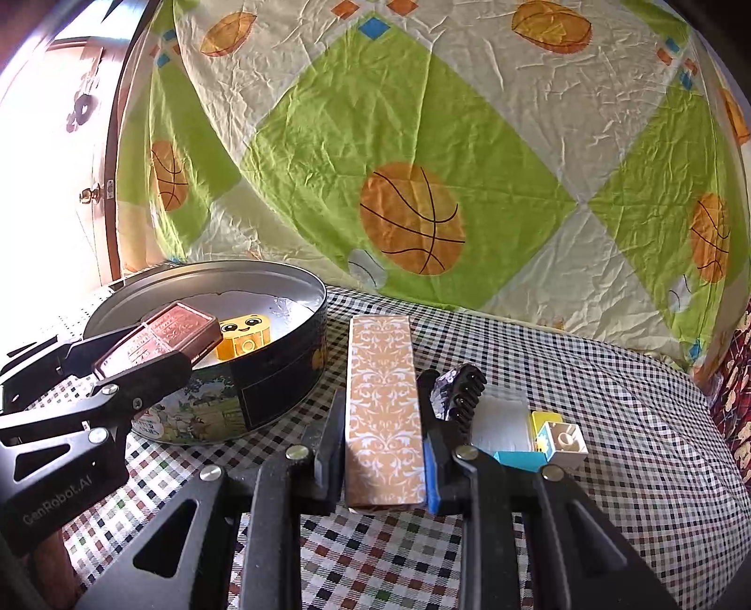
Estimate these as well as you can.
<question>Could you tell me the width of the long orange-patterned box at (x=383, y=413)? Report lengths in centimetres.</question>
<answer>2.5 cm</answer>
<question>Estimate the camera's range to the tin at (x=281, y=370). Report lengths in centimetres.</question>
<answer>19.9 cm</answer>
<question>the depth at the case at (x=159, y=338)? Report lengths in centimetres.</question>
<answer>11.9 cm</answer>
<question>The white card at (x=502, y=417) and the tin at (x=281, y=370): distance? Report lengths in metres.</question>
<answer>0.176 m</answer>
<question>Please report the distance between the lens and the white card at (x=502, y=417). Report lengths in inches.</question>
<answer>8.2 in</answer>
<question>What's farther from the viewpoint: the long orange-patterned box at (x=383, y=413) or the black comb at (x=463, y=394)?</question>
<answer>The black comb</answer>
